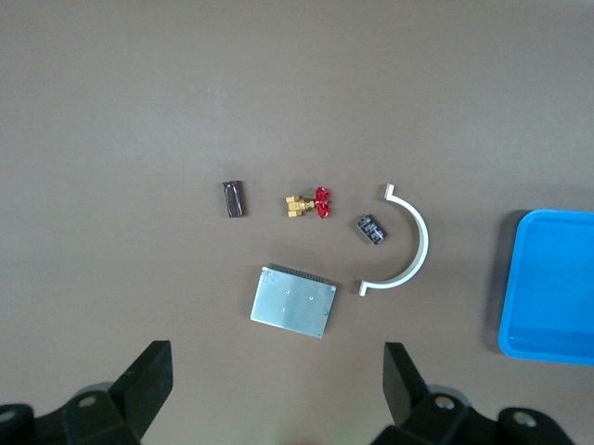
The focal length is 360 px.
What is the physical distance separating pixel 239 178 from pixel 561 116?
54.6cm

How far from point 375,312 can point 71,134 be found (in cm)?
63.2

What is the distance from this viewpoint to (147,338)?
0.685m

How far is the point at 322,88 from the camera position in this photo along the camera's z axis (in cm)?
60.1

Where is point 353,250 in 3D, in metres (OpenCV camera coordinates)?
(0.094, 0.043, 0.640)

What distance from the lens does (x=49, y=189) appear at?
650mm

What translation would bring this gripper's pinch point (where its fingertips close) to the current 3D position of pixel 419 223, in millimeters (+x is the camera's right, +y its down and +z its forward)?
(211, -66, 440)

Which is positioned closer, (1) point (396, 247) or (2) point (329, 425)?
(1) point (396, 247)

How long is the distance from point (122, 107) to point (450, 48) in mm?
561

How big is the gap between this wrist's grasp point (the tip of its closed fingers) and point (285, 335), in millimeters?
525

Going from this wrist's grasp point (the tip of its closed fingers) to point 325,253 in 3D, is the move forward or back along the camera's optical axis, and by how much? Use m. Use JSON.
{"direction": "forward", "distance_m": 0.479}

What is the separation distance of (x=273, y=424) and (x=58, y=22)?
2.694ft

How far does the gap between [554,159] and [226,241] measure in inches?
22.77

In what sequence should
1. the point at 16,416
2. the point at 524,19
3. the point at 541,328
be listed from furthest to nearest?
the point at 541,328 → the point at 524,19 → the point at 16,416

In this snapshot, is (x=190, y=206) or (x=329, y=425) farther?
(x=329, y=425)

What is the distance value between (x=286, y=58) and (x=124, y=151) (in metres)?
0.325

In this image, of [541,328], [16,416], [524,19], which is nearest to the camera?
[16,416]

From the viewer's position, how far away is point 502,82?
585 millimetres

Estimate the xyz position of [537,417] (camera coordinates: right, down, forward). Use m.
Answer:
(0.063, 0.050, 0.094)

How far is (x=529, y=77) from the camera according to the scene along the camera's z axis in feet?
1.909

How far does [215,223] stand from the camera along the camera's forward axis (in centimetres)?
64.5

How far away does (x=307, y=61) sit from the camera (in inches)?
23.46

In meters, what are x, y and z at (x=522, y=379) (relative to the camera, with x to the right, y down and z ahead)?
(0.411, 0.284, 0.660)

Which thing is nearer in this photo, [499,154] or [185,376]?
[499,154]

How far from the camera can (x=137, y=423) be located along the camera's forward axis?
0.124 m

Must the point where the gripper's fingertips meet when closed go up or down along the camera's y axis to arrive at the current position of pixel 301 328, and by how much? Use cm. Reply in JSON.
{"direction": "down", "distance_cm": 11.6}

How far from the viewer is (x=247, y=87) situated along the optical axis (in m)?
0.607
